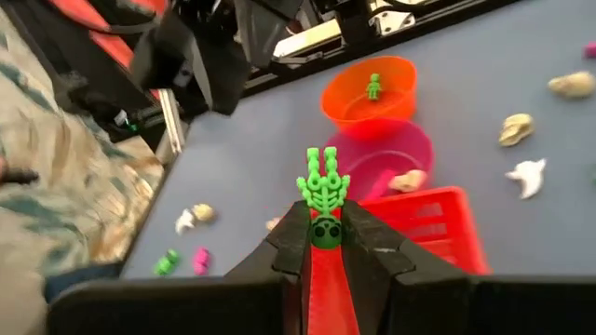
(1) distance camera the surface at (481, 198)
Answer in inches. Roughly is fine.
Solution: Approximately 10 inches
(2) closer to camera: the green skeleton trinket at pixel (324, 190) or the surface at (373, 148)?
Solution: The green skeleton trinket at pixel (324, 190)
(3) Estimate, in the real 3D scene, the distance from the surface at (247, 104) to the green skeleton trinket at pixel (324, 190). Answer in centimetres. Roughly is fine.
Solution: Approximately 51 centimetres
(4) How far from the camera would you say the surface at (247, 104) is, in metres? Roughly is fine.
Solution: Approximately 0.58 metres
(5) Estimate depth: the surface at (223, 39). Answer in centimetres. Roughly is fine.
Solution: Approximately 19 centimetres
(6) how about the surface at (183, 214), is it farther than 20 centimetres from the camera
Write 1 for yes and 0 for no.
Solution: 1
